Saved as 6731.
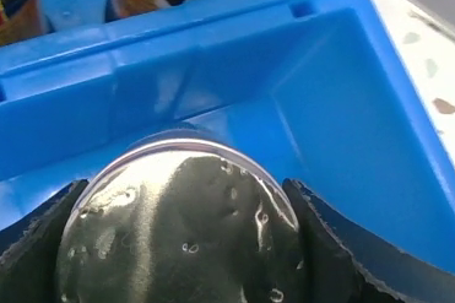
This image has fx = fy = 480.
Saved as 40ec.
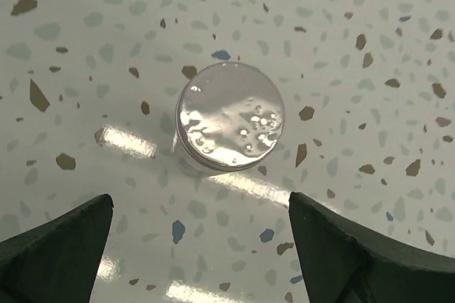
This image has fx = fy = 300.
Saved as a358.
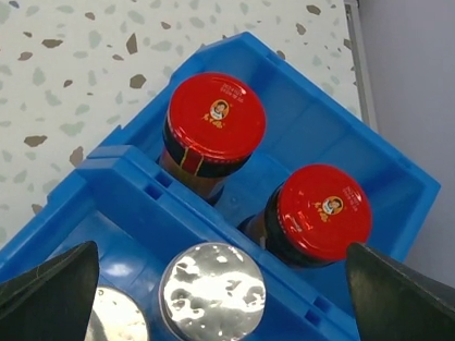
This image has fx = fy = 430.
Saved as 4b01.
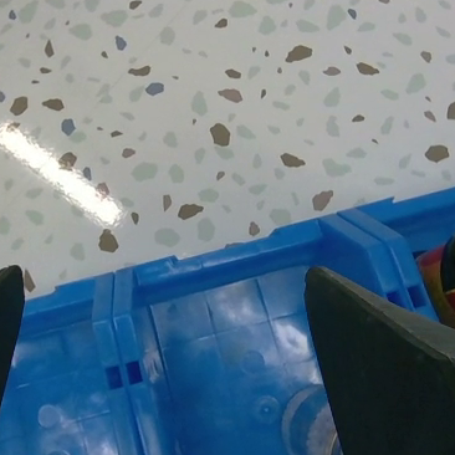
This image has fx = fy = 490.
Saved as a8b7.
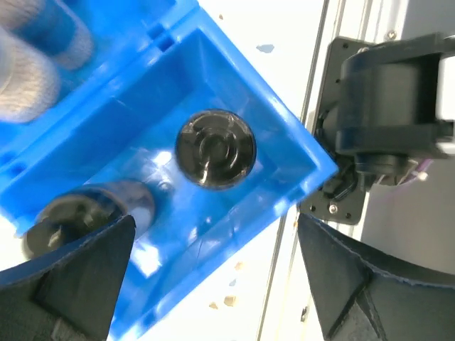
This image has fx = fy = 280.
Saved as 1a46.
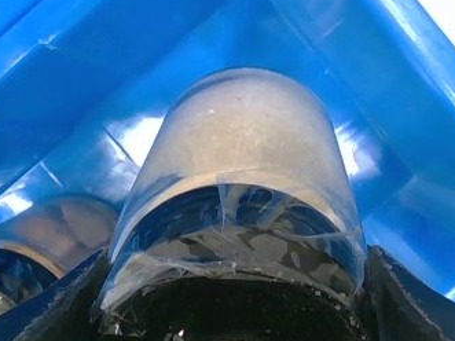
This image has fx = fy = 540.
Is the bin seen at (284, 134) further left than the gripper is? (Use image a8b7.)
no
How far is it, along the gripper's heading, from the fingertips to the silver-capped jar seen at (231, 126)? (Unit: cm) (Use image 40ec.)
3.2 cm
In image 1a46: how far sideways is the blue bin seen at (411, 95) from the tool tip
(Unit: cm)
5.4 cm to the right
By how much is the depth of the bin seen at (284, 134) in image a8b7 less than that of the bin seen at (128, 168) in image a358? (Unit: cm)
7.5 cm
